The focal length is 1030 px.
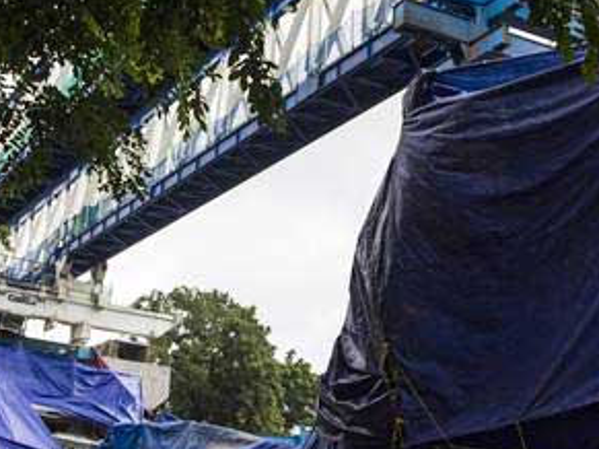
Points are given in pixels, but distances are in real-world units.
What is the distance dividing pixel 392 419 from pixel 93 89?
363 cm

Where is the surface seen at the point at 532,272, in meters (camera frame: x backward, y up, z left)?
(-7.36, -0.35, -1.68)

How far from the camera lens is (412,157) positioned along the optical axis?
336 inches

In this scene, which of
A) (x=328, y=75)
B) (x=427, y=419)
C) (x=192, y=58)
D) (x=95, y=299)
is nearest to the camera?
(x=192, y=58)

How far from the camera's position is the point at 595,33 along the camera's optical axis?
3799mm

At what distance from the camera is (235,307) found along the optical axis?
49.3 metres

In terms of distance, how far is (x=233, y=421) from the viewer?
4628 centimetres

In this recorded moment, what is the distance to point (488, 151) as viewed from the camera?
7.89m

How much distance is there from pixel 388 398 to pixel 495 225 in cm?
174

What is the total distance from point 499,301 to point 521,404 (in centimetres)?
84

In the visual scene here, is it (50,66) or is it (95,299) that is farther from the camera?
(95,299)

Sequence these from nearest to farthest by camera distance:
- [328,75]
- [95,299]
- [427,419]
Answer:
[427,419], [328,75], [95,299]

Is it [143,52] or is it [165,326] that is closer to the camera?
[143,52]

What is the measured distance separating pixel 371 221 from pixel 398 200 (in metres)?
0.65

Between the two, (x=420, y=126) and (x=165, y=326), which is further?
(x=165, y=326)

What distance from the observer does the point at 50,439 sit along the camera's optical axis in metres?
25.9

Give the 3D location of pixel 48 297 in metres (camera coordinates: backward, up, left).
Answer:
(-41.21, -2.86, 9.85)

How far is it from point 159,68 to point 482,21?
10332mm

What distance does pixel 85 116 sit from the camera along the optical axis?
27.4 ft

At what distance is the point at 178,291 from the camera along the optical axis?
51008mm

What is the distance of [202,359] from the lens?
4760cm

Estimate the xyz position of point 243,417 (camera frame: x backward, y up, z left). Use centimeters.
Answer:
(-4615, -854, 244)

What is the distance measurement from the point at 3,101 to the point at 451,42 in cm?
956
